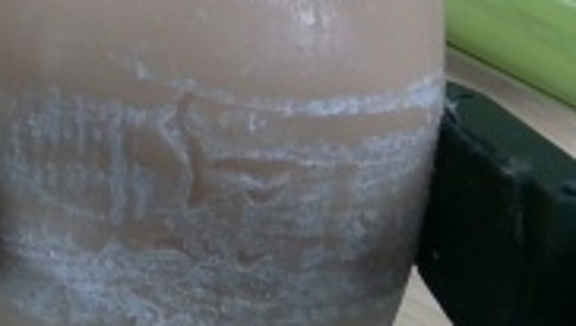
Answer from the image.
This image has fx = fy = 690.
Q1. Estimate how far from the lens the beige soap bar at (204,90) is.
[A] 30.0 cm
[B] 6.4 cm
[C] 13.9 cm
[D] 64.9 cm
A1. B

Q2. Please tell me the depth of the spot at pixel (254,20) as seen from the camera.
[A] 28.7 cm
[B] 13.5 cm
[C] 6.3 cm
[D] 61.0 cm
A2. C

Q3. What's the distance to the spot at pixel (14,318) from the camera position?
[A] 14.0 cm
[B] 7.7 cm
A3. B

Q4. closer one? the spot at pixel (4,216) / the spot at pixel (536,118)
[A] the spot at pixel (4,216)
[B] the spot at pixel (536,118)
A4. A

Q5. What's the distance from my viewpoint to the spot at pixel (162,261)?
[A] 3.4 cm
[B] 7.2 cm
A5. B

